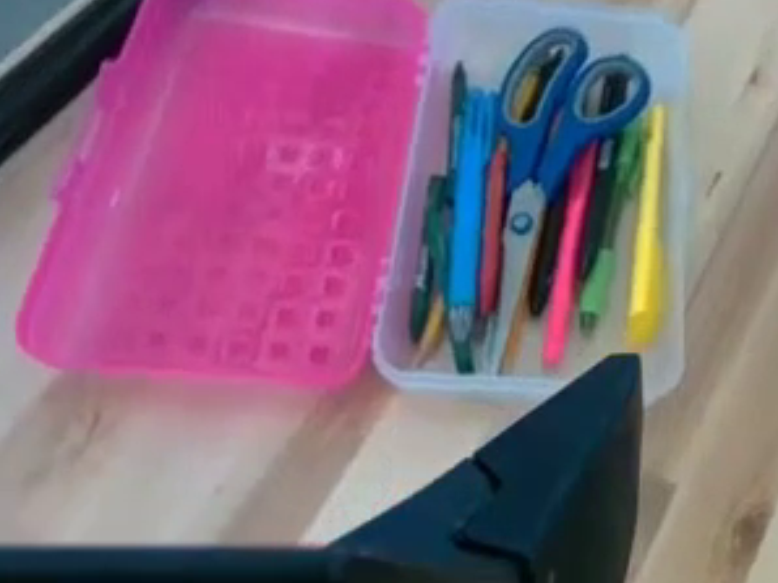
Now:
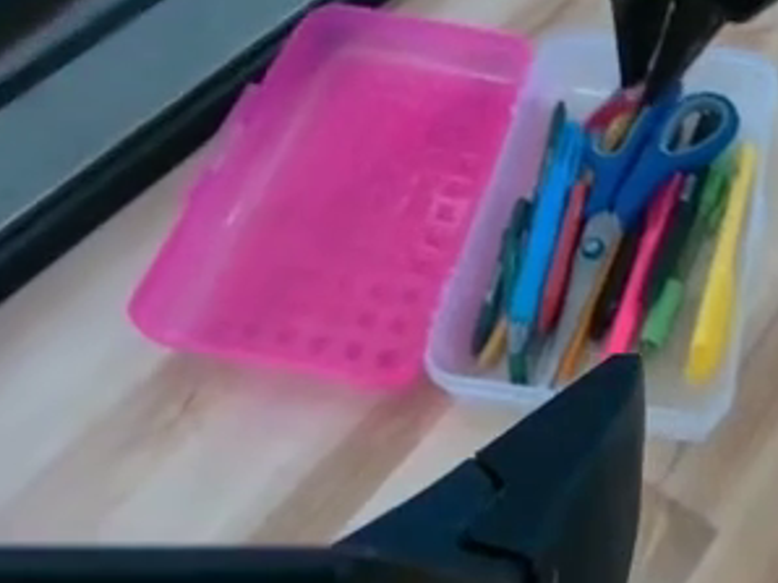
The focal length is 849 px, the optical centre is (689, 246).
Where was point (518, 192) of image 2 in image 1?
[430, 167]
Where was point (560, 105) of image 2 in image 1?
[458, 70]
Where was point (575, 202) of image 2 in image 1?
[495, 176]
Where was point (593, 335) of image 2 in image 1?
[532, 313]
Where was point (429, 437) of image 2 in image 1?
[376, 431]
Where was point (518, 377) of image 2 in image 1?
[464, 366]
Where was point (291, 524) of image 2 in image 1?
[245, 538]
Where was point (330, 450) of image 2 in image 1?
[272, 457]
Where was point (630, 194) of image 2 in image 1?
[551, 165]
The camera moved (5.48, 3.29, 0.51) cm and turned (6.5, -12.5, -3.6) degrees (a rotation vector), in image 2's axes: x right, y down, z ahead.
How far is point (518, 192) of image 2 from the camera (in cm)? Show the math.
Match in image 1: (430, 167)
Lens distortion: small
With the camera's turn undone = (430, 167) rotated by (-6.5, 12.5, 3.6) degrees = (626, 255)
Disparity in x = 626 - 518 = 108 px
Pixels from centre = 626 - 689 = -63 px
Depth = (focal length × move right - pixels from centre × move ahead) / disparity = (849 × 5.48 - (-63) × 0.51) / 108 = (4652.52 - (-32.13)) / 108 = 4684.65 / 108 = 43.4 cm
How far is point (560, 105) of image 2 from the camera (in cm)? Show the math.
Match in image 1: (458, 70)
Lens distortion: small
With the camera's turn undone = (458, 70) rotated by (-6.5, 12.5, 3.6) degrees = (659, 165)
Disparity in x = 659 - 560 = 99 px
Pixels from centre = 659 - 689 = -30 px
Depth = (focal length × move right - pixels from centre × move ahead) / disparity = (849 × 5.48 - (-30) × 0.51) / 99 = (4652.52 - (-15.3)) / 99 = 4667.82 / 99 = 47.1 cm
